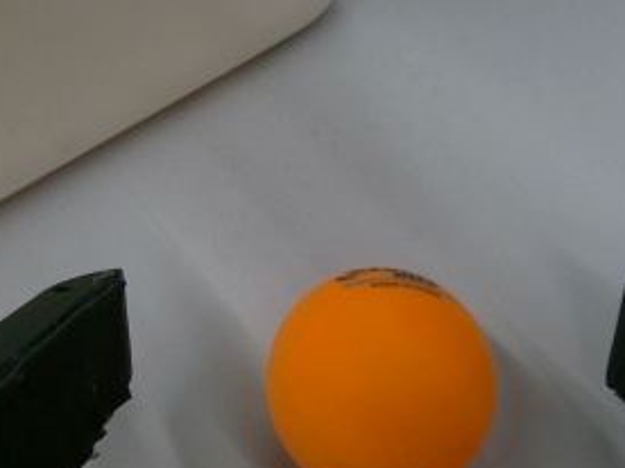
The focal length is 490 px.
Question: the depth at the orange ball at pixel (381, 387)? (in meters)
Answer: Roughly 0.074 meters from the viewpoint.

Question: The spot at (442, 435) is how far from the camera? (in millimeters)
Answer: About 75 millimeters.

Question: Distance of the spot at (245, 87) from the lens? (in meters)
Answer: Its depth is about 0.160 meters.

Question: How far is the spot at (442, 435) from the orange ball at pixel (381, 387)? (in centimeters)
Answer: About 1.2 centimeters, straight-line.

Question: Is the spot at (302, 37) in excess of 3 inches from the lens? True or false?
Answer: True

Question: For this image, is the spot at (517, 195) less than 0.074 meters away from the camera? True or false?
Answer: False

